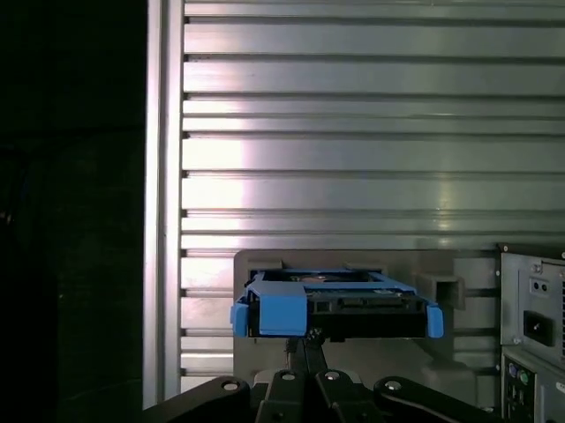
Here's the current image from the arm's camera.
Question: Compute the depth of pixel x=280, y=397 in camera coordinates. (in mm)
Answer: 98 millimeters

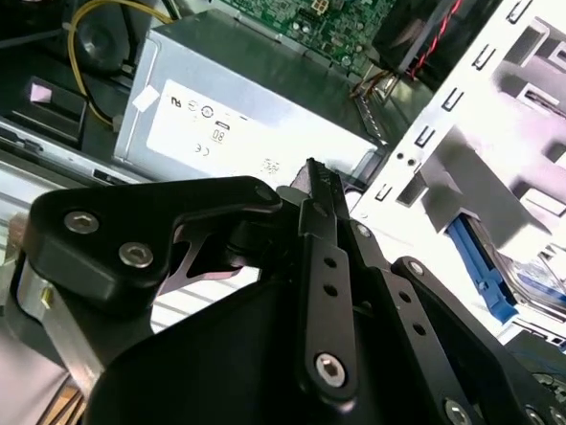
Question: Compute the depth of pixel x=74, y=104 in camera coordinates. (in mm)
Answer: 213 millimeters

